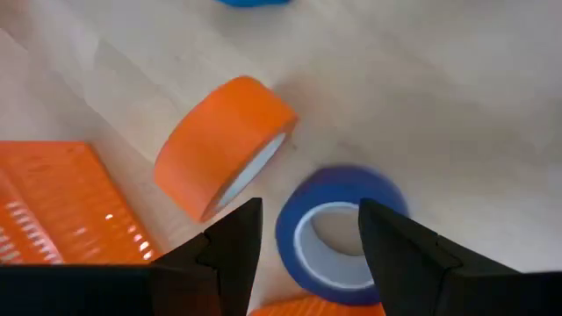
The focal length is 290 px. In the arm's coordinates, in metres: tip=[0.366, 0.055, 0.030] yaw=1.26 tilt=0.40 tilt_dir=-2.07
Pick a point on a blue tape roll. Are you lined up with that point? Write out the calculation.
Blue tape roll: pixel (338, 230)
Spot straight below the gripper: (318, 198)
Error right in the picture ≈ 0.004 m
Error up in the picture ≈ -0.028 m
Picture right, in the arm's axes = (cos(yaw), sin(yaw)) = (cos(1.26), sin(1.26)) = (0.306, 0.952)
Picture up, in the arm's axes = (-sin(yaw), cos(yaw)) = (-0.952, 0.306)
Move = error right · picture right + error up · picture up = 0.004 · (0.306, 0.952) + (-0.028) · (-0.952, 0.306) = (0.028, -0.005) m
Goal = tip + move = (0.366, 0.055) + (0.028, -0.005) = (0.394, 0.050) m
Distance to move = √(0.028² + (-0.005)²) = 0.028 m
Lined up (within 0.02 m)? 0.028 ≥ 0.02, so no
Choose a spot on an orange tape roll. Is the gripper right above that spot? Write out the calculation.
Orange tape roll: pixel (223, 144)
Spot straight below the gripper: (318, 198)
Error right in the picture ≈ -0.024 m
Error up in the picture ≈ 0.028 m
Picture right, in the arm's axes = (cos(yaw), sin(yaw)) = (cos(1.26), sin(1.26)) = (0.306, 0.952)
Picture up, in the arm's axes = (-sin(yaw), cos(yaw)) = (-0.952, 0.306)
Move = error right · picture right + error up · picture up = -0.024 · (0.306, 0.952) + 0.028 · (-0.952, 0.306) = (-0.034, -0.014) m
Goal = tip + move = (0.366, 0.055) + (-0.034, -0.014) = (0.332, 0.041) m
Distance to move = √((-0.034)² + (-0.014)²) = 0.037 m
Lined up (within 0.02 m)? 0.037 ≥ 0.02, so no
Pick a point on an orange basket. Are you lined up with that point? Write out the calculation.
Orange basket: pixel (44, 211)
Spot straight below the gripper: (318, 198)
Error right in the picture ≈ -0.140 m
Error up in the picture ≈ -0.018 m
Picture right, in the arm's axes = (cos(yaw), sin(yaw)) = (cos(1.26), sin(1.26)) = (0.306, 0.952)
Picture up, in the arm's axes = (-sin(yaw), cos(yaw)) = (-0.952, 0.306)
Move = error right · picture right + error up · picture up = -0.140 · (0.306, 0.952) + (-0.018) · (-0.952, 0.306) = (-0.026, -0.139) m
Goal = tip + move = (0.366, 0.055) + (-0.026, -0.139) = (0.340, -0.084) m
Distance to move = √((-0.026)² + (-0.139)²) = 0.141 m
Lined up (within 0.02 m)? 0.141 ≥ 0.02, so no
